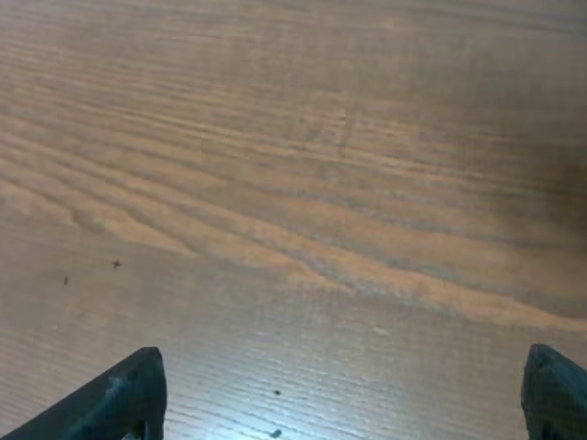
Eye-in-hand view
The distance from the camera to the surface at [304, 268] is 305 millimetres.
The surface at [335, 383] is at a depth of 283 millimetres.
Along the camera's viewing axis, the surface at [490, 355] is 263 millimetres out.
